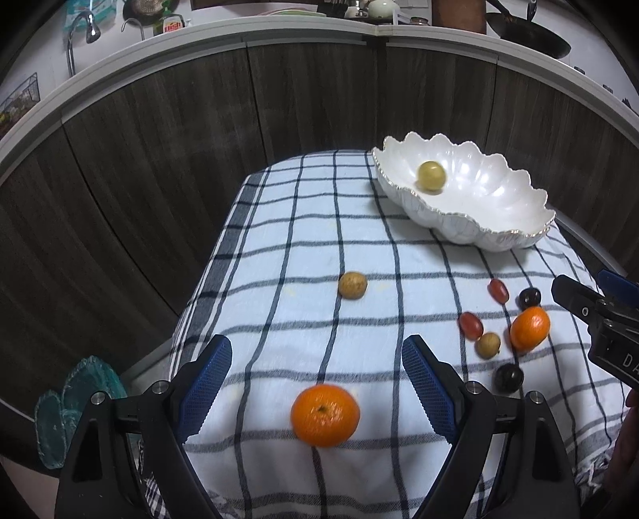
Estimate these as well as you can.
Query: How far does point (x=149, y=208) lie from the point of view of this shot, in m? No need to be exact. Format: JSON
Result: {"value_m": 0.42}
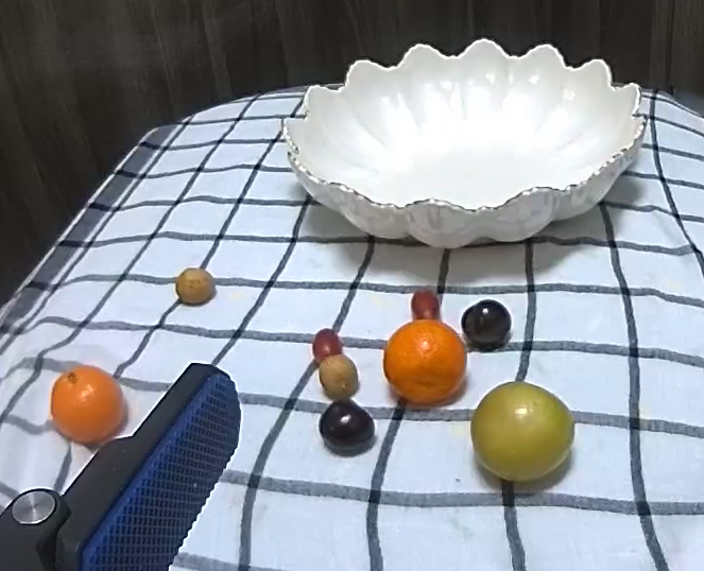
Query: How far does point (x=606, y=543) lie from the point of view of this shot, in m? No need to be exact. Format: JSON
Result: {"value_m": 0.26}
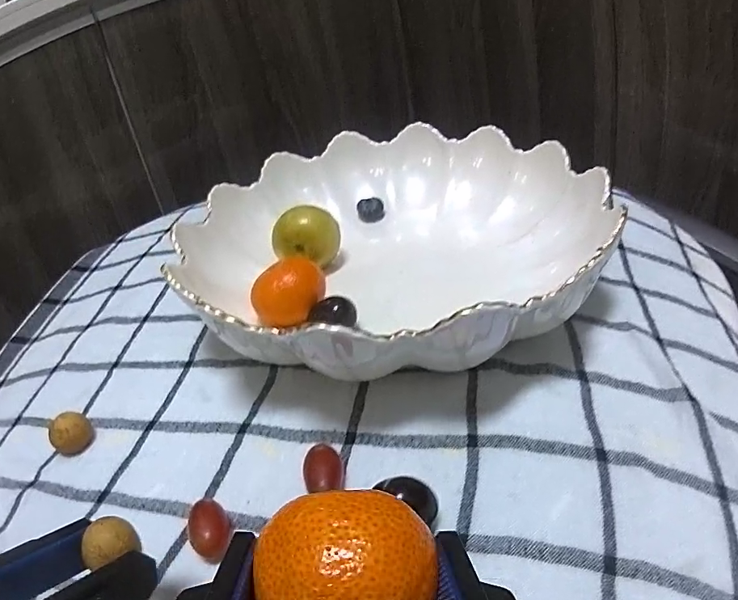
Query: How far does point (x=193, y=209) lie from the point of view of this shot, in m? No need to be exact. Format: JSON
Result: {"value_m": 0.54}
